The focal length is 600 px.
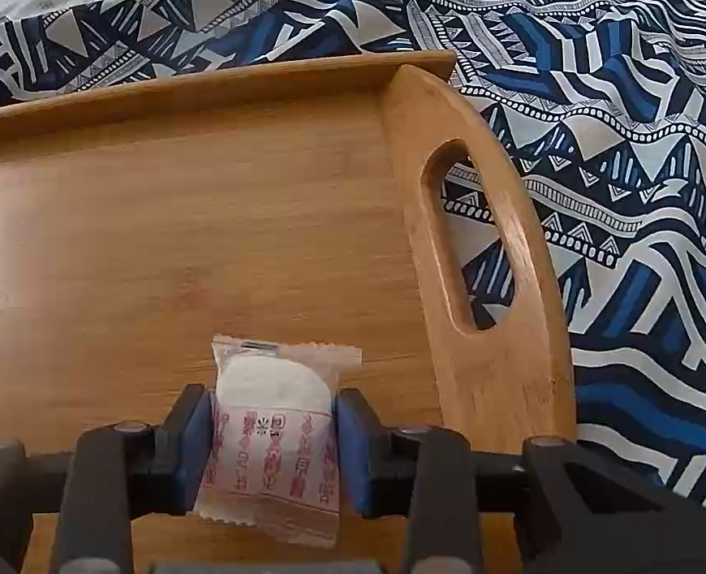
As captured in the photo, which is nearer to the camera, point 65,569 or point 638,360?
point 65,569

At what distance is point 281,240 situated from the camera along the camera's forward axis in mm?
227

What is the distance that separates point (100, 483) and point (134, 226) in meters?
0.178

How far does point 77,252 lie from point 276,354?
0.362ft

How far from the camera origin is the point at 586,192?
239 millimetres

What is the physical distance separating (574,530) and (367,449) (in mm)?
43

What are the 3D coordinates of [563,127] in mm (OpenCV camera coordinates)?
(100, -72, 264)

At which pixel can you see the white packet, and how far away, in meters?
[271,451], 0.148 meters

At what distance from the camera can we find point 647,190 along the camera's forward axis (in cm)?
23.5

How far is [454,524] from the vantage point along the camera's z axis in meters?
0.070

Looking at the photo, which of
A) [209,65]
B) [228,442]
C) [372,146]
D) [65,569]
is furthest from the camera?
[209,65]

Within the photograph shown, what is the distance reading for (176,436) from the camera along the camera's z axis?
101mm

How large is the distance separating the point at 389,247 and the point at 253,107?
113mm

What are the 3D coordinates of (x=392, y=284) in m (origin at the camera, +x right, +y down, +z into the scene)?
(0.014, -0.001, 0.211)

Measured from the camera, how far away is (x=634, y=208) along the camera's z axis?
23.3 centimetres

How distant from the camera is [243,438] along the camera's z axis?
0.148m

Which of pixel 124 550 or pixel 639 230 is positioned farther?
pixel 639 230

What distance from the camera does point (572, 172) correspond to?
24.5 cm
